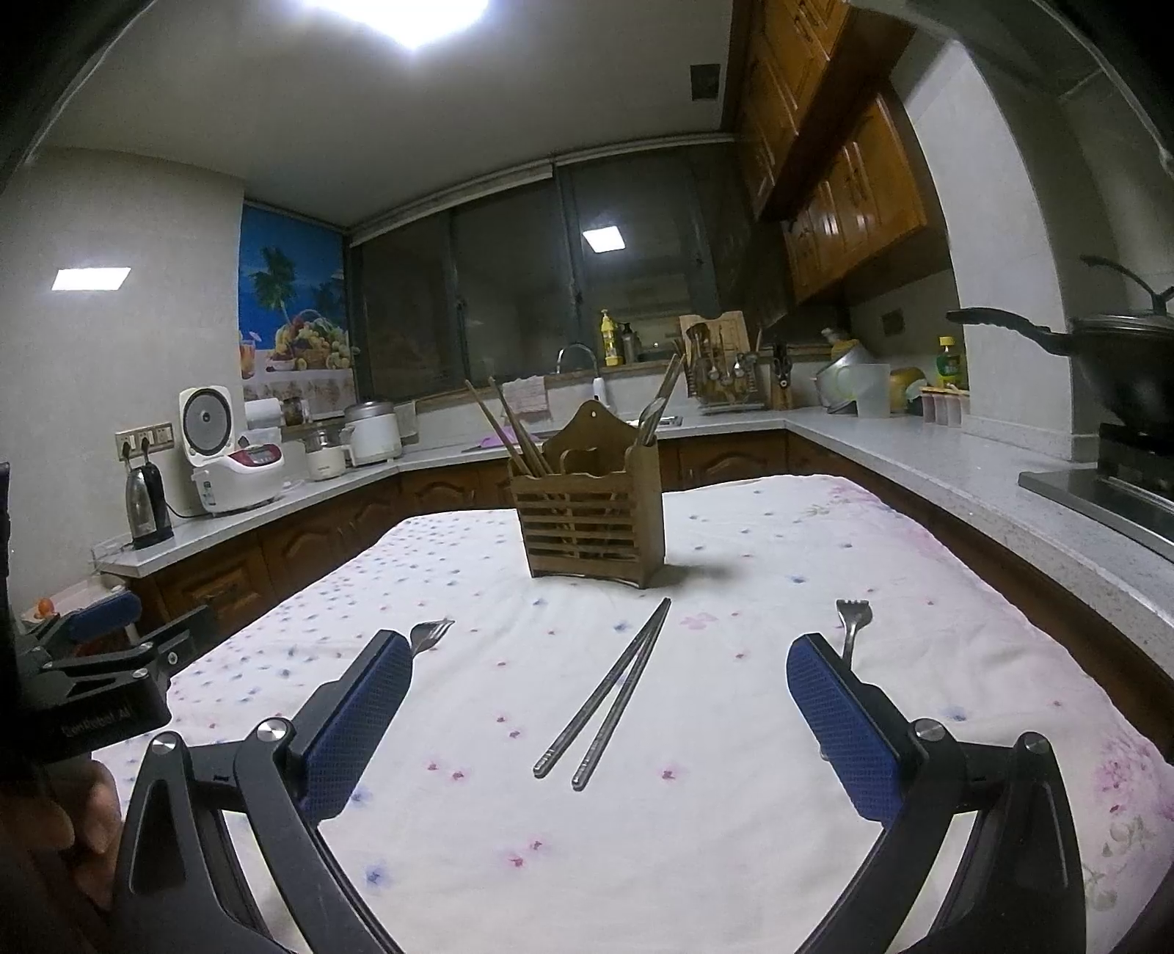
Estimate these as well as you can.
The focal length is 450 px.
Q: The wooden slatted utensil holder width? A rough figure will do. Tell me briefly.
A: Something like 16 cm.
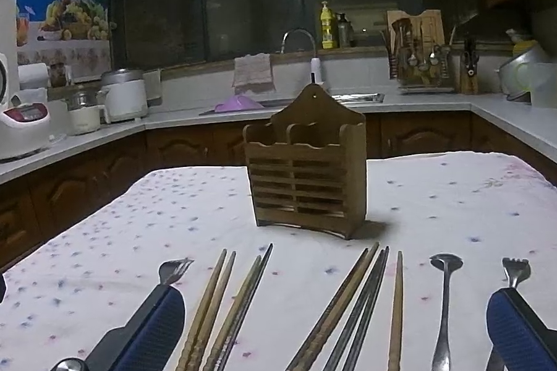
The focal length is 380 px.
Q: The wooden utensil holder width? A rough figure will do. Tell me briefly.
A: Something like 16 cm.
